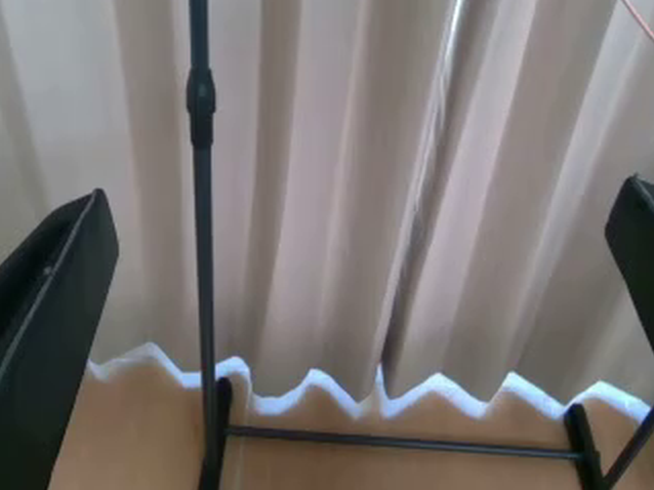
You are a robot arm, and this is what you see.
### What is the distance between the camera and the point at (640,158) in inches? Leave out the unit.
42.8

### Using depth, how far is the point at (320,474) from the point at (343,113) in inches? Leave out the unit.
29.3

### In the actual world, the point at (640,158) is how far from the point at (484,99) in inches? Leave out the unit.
11.7

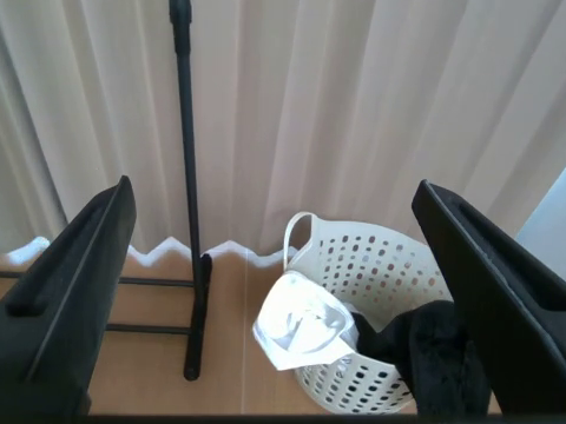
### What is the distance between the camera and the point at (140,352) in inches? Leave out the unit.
39.9

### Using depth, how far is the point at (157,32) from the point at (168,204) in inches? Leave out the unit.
21.0

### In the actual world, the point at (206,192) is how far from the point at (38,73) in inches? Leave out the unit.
20.3

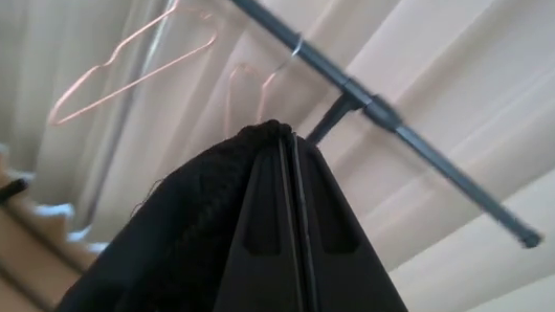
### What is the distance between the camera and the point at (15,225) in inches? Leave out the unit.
47.4

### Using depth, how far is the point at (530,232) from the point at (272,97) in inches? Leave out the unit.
20.4

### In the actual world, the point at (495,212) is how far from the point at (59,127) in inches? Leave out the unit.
47.3

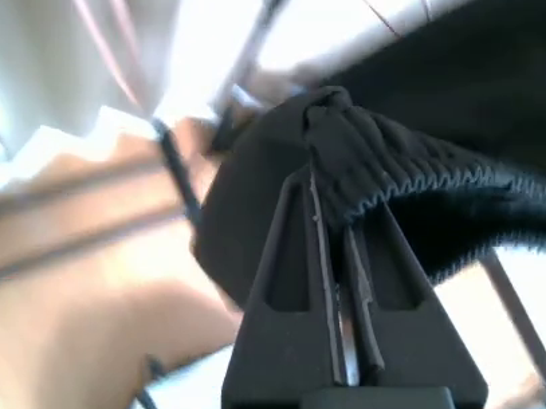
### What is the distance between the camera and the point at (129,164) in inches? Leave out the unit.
52.8

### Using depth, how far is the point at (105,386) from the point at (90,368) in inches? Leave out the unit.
2.4

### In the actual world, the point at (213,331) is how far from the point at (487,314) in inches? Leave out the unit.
40.5

